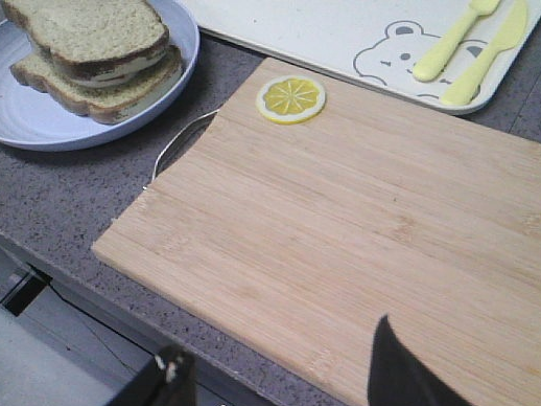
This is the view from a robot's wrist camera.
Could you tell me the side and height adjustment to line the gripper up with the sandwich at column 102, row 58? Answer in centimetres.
The horizontal and vertical correction to target the sandwich at column 102, row 58 is 13.9 centimeters left and 6.1 centimeters up.
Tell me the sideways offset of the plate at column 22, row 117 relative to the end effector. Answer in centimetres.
The TCP must translate sideways to align with the plate at column 22, row 117, by 22.9 centimeters left.
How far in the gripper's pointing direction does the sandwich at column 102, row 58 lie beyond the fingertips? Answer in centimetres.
For the fingertips to be even with the sandwich at column 102, row 58, the arm must advance 34.2 centimeters.
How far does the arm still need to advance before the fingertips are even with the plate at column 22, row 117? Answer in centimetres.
Only counting the approach direction, the plate at column 22, row 117 is forward of the fingertip plane by 38.0 centimeters.
